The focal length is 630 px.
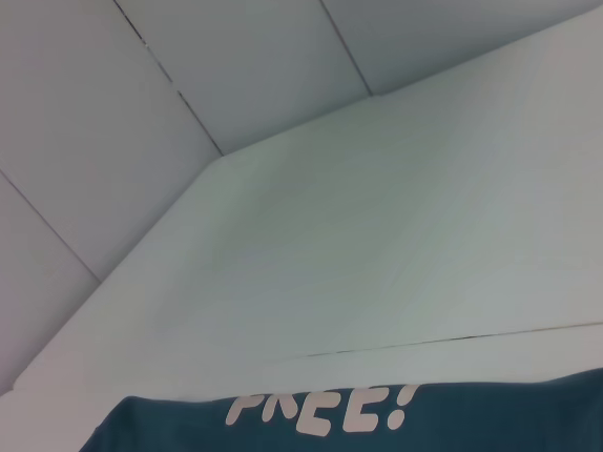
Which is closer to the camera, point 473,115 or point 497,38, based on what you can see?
point 473,115

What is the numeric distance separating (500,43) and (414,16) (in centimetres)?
12.6

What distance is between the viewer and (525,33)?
860mm

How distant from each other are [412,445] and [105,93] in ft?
2.98

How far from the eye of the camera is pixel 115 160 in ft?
3.67

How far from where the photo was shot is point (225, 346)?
2.096ft

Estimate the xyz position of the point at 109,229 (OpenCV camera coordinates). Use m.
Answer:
(-0.325, 0.006, 1.096)

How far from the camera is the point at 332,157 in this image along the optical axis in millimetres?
913

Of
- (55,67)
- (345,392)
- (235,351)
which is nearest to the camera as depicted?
(345,392)

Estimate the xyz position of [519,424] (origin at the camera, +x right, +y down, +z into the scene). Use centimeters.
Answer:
(12.4, 11.3, 36.0)

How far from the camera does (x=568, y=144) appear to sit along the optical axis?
58.4cm

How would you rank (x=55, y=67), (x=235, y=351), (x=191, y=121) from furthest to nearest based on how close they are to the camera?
(x=191, y=121)
(x=55, y=67)
(x=235, y=351)

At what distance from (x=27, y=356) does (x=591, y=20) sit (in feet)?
2.94

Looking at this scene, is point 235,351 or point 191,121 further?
point 191,121

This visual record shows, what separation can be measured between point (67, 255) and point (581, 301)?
830mm

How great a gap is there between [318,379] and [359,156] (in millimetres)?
419

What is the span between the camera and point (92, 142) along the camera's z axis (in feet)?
3.58

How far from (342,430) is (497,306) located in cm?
14.2

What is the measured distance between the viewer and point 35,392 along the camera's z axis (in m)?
0.83

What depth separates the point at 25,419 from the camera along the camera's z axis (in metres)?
0.78

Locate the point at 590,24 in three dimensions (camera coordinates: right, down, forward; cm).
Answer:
(35.2, -24.5, 77.6)

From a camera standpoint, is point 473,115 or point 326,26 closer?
point 473,115

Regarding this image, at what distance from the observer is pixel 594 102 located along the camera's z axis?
621 mm
